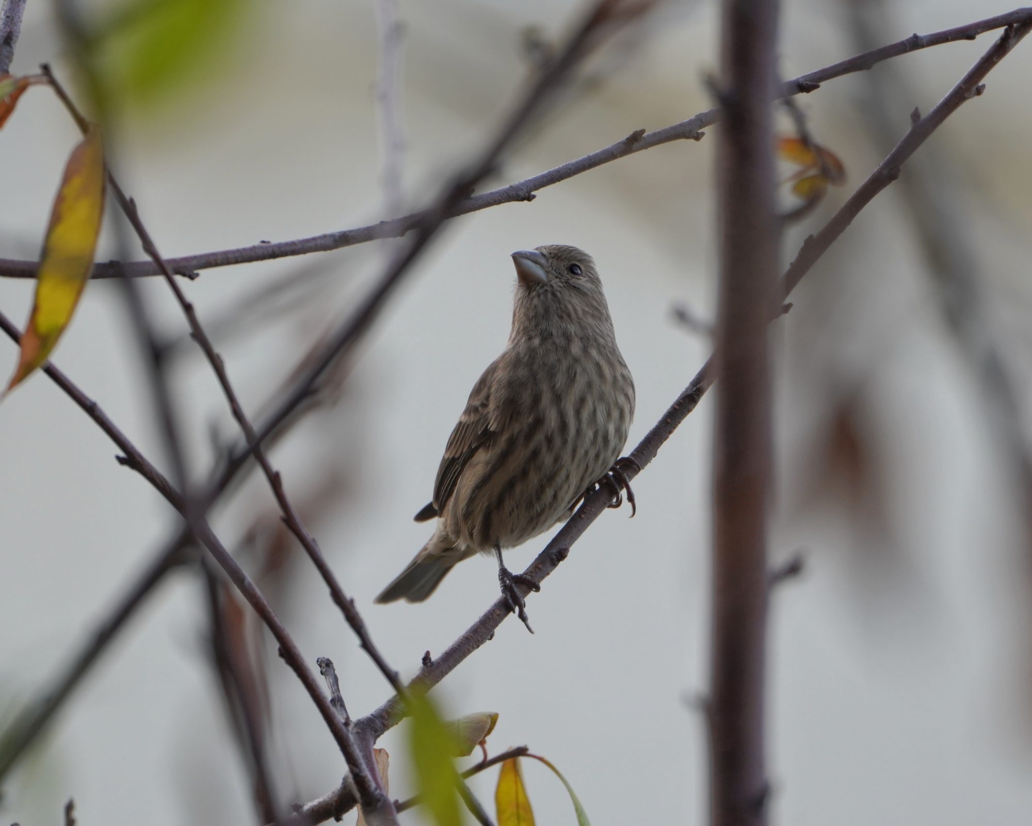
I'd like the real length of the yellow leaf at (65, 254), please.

3.5 in

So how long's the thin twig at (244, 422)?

9.1 in

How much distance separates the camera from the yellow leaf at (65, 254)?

20.8 in

